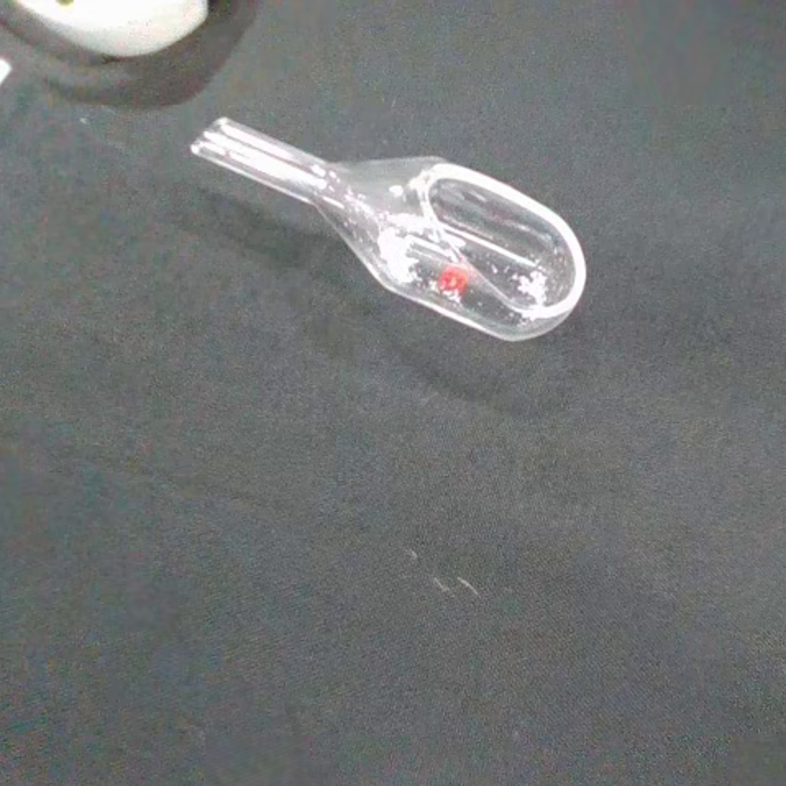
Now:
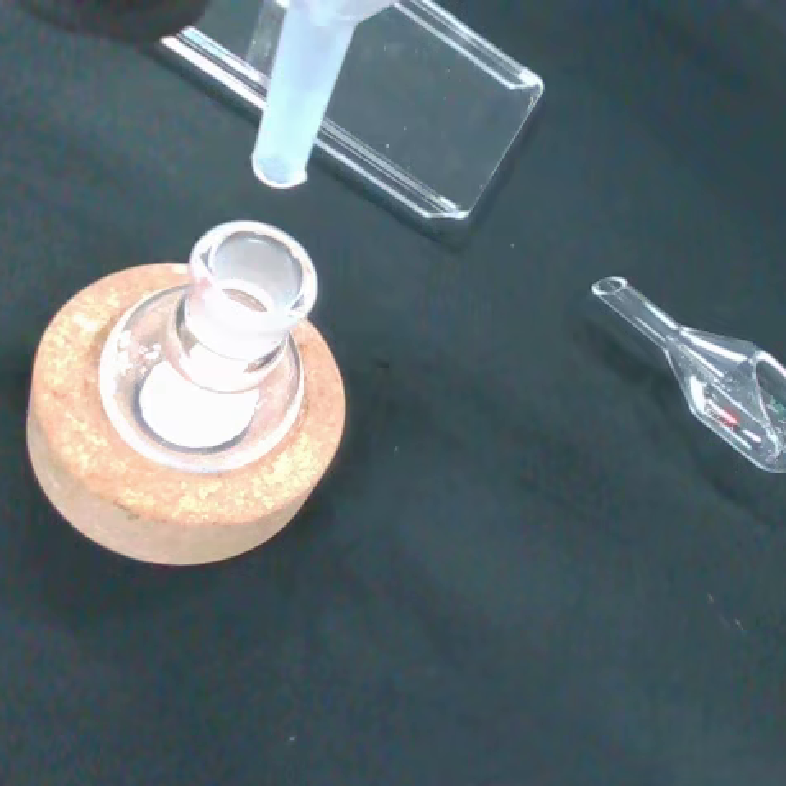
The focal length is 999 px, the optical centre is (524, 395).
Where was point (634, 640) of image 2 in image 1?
[266, 650]
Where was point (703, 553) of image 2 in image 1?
[403, 486]
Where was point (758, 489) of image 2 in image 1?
[509, 370]
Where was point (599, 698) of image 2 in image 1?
[194, 757]
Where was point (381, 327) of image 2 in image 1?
out of view
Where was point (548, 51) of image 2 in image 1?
out of view
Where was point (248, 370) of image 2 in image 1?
out of view
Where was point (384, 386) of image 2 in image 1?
out of view
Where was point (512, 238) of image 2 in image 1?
[80, 108]
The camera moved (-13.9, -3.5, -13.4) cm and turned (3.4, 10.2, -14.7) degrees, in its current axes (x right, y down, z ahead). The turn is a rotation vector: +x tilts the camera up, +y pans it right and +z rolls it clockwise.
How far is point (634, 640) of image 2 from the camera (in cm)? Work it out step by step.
In image 1: (266, 650)
Lens distortion: small
With the camera's turn undone = (266, 650) rotated by (-3.4, -10.2, 14.7) degrees = (-10, 630)
Parallax in x = -10 − 634 = -644 px
Pixels from centre = -10 − 524 = -534 px
Depth = (focal length × move right − pixels from centre × move ahead) ÷ parallax = (999 × (-13.9) − (-534) × (-13.4)) ÷ (-644) = (-13886.1 − 7155.6) ÷ (-644) = -21041.7 ÷ (-644) = 32.7 cm
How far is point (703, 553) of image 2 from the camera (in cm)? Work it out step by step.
In image 1: (403, 486)
Lens distortion: small
With the camera's turn undone = (403, 486) rotated by (-3.4, -10.2, 14.7) degrees = (189, 492)
Parallax in x = 189 − 703 = -514 px
Pixels from centre = 189 − 524 = -335 px
Depth = (focal length × move right − pixels from centre × move ahead) ÷ parallax = (999 × (-13.9) − (-335) × (-13.4)) ÷ (-514) = (-13886.1 − 4489) ÷ (-514) = -18375.1 ÷ (-514) = 35.7 cm
